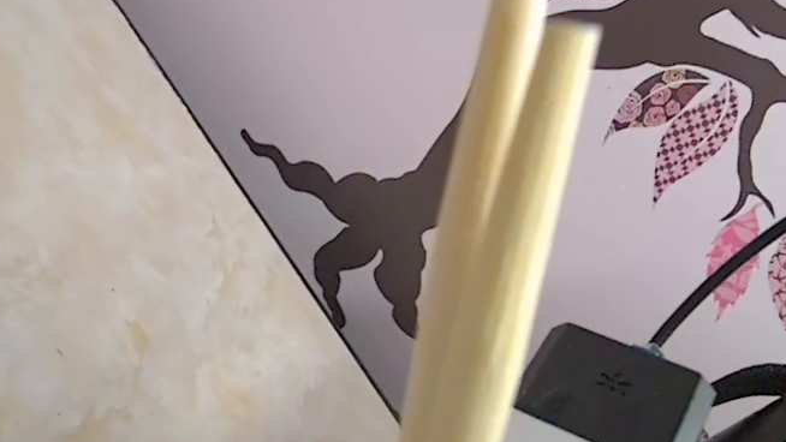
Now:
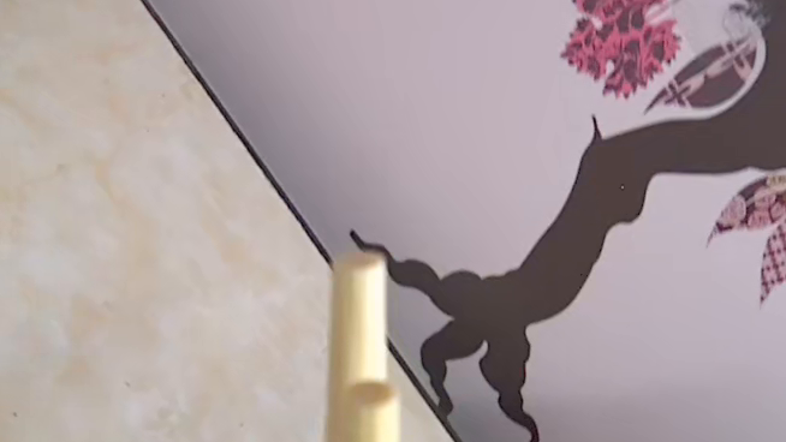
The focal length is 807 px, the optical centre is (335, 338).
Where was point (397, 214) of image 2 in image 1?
[291, 113]
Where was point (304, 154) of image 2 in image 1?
[193, 43]
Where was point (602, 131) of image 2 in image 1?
hidden
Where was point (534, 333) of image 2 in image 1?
[429, 239]
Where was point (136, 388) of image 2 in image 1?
out of view
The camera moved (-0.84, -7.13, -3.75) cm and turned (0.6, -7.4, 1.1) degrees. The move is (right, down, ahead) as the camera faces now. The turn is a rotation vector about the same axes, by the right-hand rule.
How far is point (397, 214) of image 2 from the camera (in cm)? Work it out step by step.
In image 1: (291, 113)
Lens distortion: small, but non-square pixels can throw off triangulation
Estimated depth ≈ 73.9 cm
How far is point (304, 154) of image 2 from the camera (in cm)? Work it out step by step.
In image 1: (193, 43)
Lens distortion: small, but non-square pixels can throw off triangulation
Estimated depth ≈ 75.8 cm
